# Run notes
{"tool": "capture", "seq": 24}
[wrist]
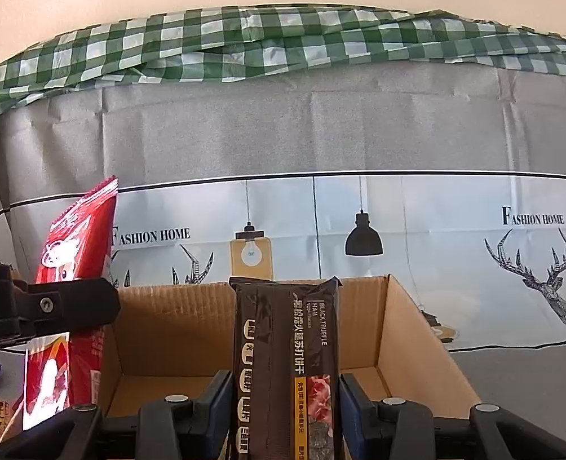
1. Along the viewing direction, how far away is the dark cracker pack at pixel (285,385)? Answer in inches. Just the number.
4.6
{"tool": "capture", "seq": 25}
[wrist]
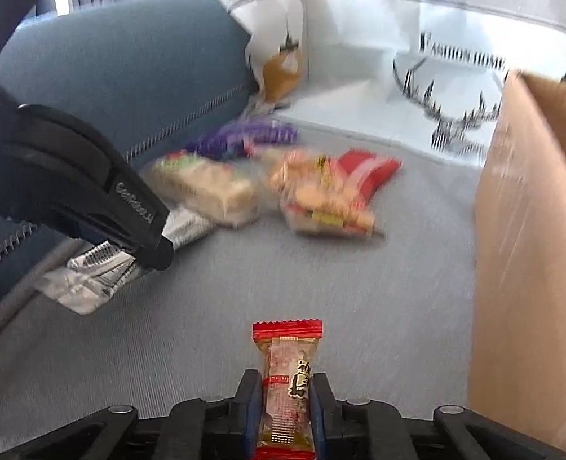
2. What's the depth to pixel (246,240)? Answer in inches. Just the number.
12.3
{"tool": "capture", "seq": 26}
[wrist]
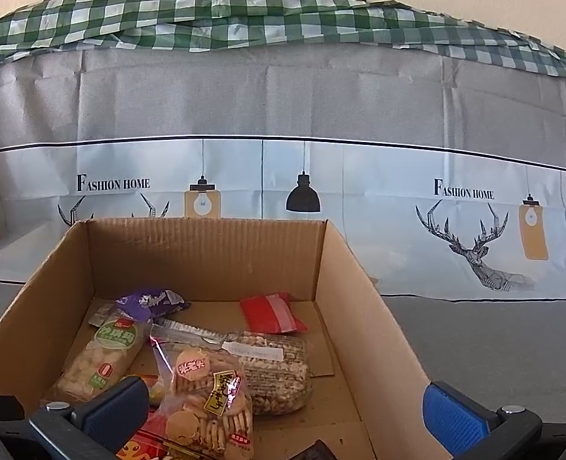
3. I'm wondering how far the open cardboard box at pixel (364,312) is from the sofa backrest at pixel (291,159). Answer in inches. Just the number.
15.9
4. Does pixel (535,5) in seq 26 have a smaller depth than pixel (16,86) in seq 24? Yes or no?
No.
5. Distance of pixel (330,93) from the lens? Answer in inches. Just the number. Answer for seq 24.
24.1
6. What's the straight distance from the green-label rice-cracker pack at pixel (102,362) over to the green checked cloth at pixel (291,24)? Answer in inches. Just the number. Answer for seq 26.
23.4
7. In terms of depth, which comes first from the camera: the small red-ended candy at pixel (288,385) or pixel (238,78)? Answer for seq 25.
small red-ended candy at pixel (288,385)
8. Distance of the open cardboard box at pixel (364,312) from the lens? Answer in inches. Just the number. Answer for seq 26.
13.5
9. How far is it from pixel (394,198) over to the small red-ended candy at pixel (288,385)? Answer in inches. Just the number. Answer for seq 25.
10.8
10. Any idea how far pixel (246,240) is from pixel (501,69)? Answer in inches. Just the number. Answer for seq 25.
18.0
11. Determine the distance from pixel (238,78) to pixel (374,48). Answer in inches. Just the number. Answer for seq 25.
7.6
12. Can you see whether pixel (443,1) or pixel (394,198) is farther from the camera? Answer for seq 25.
pixel (443,1)
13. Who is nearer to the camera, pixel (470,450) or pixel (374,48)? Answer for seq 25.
pixel (470,450)
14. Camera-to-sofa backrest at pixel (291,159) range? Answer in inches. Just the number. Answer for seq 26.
27.5
